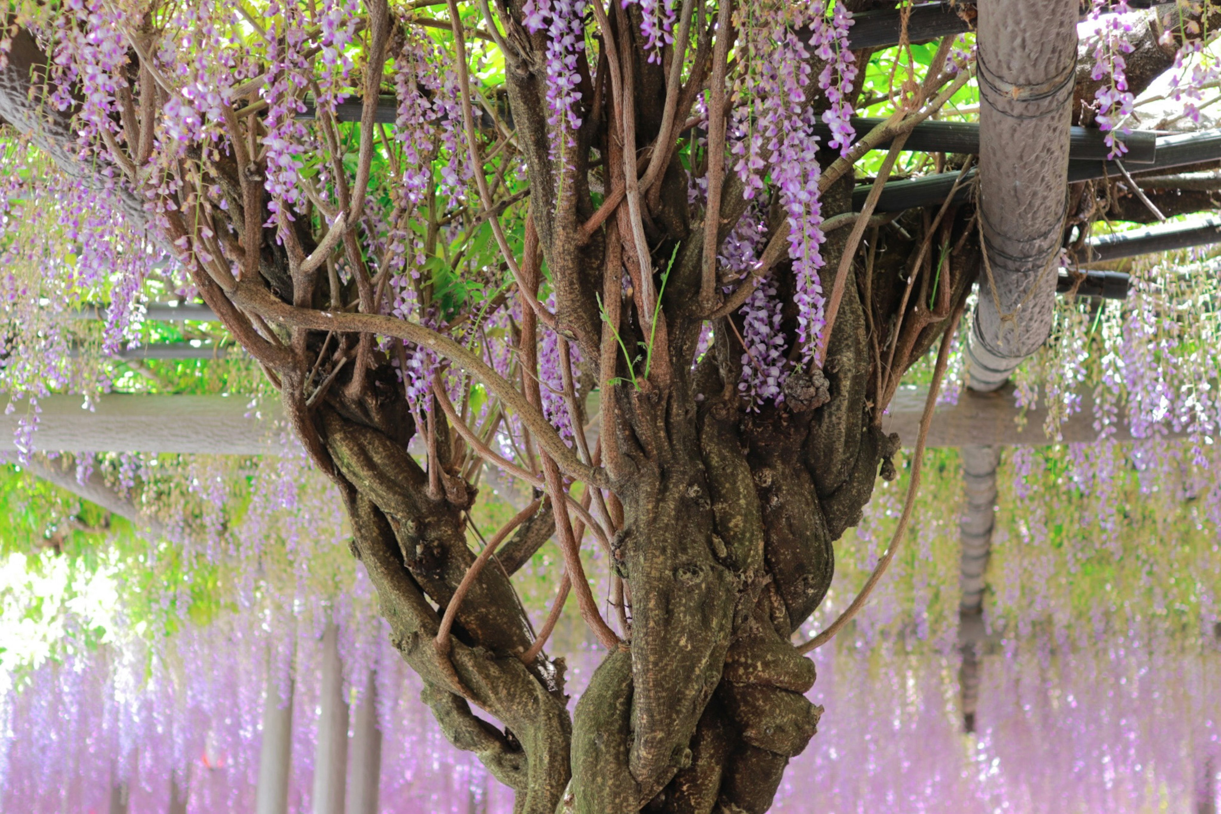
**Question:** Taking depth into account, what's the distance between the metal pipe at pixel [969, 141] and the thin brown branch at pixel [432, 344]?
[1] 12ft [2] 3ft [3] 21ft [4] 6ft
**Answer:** 2

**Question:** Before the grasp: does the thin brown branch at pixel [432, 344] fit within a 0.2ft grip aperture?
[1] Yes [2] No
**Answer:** 1

